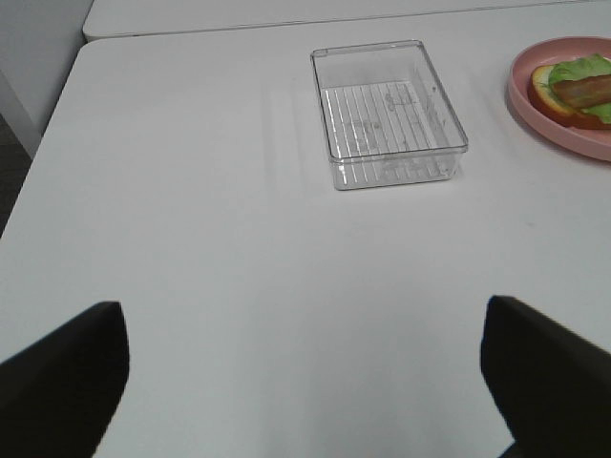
the point at x=110, y=124 distance from viewpoint - 56 centimetres
depth to the point at x=344, y=205 - 47 centimetres
the point at x=419, y=210 z distance from camera - 46 centimetres
point-to-point distance the point at x=419, y=210–the point at x=344, y=205 - 7 centimetres
nearer the camera, the point at x=239, y=18 or the point at x=430, y=403 - The point at x=430, y=403
